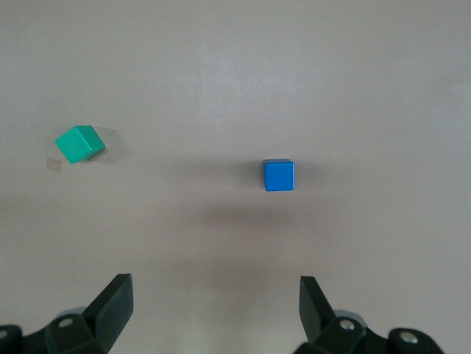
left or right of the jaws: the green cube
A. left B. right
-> A.
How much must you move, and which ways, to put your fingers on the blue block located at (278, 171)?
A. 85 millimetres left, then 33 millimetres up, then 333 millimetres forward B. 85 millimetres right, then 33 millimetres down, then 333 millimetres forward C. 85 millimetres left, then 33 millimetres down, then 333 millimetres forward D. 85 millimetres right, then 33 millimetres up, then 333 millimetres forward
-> D.
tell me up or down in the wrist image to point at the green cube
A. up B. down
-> A.
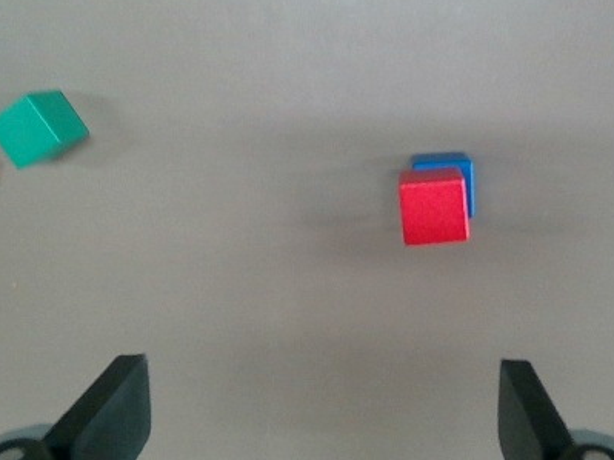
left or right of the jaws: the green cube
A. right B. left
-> B.
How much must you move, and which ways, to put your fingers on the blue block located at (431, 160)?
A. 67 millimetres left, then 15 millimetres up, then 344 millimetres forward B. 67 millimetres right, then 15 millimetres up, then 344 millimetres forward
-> B.
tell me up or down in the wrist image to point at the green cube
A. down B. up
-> B.
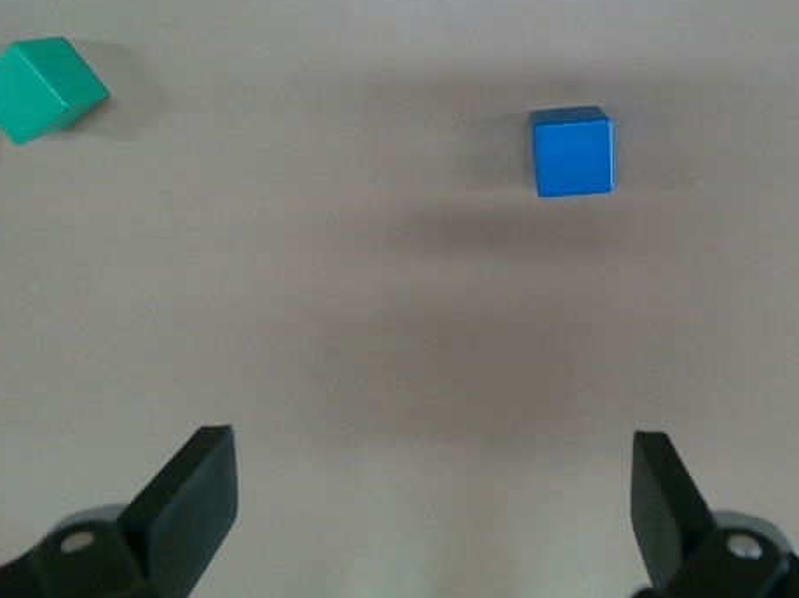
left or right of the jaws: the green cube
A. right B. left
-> B.
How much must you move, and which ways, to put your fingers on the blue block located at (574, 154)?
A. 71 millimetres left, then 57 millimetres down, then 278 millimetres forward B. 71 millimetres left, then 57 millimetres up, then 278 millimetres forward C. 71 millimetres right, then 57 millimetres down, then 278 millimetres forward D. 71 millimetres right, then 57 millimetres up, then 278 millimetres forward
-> D.
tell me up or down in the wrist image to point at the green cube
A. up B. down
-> A.
